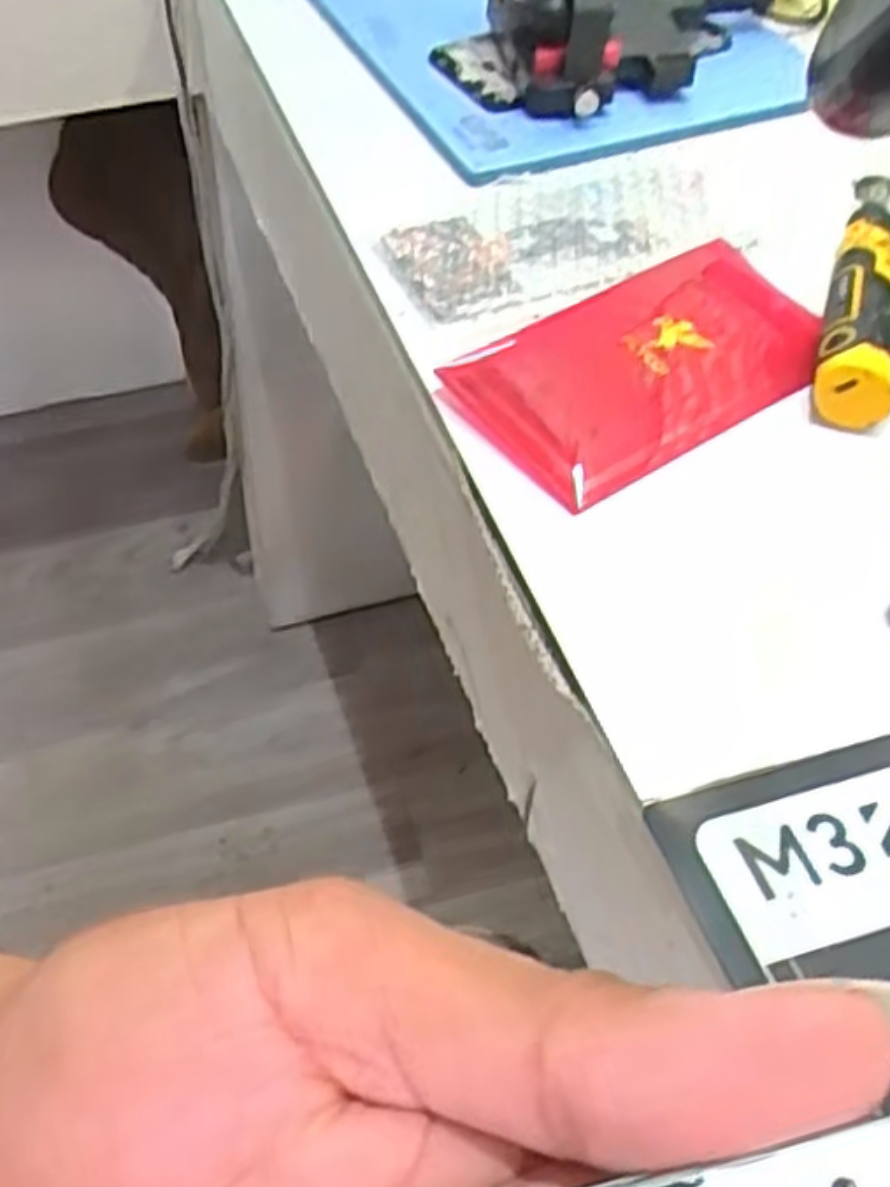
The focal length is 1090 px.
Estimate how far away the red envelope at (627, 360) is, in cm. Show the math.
Edge pixels: (495, 449), (795, 301)
Real size ≈ 13.5 cm
Size in pixels = √((795 − 495)² + (449 − 301)²) = 335 px
Depth = focal length × real size / size in pixels = 1090 × 13.5 / 335 = 43.9 cm
